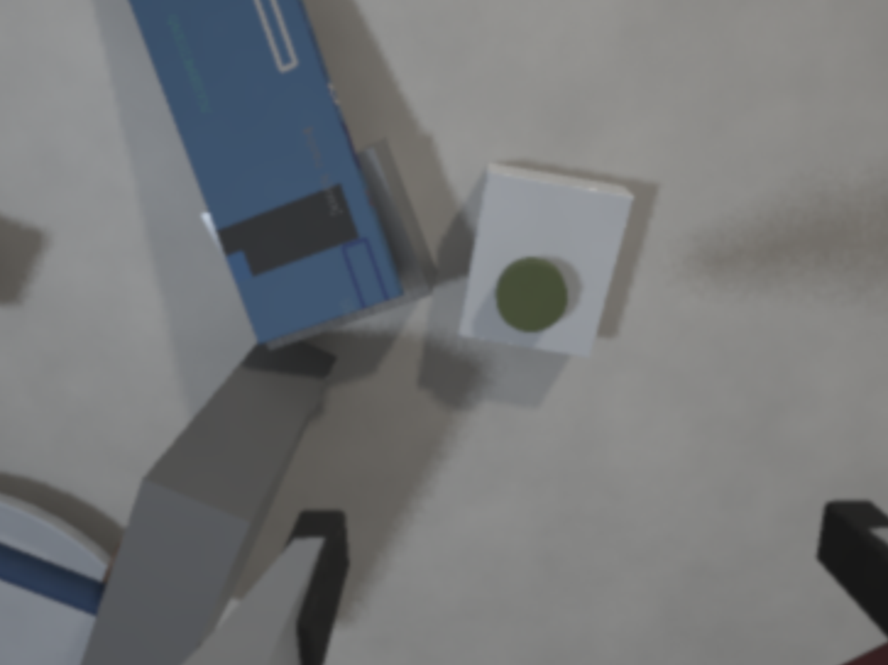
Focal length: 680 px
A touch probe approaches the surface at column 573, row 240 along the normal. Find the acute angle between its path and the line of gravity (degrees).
0
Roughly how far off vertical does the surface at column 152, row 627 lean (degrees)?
90
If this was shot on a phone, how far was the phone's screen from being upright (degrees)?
69
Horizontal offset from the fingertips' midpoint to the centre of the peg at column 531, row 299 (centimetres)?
0.3
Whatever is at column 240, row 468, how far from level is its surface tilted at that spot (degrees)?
90
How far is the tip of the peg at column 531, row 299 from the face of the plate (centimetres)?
1.2
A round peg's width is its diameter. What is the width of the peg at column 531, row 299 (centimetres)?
3.0
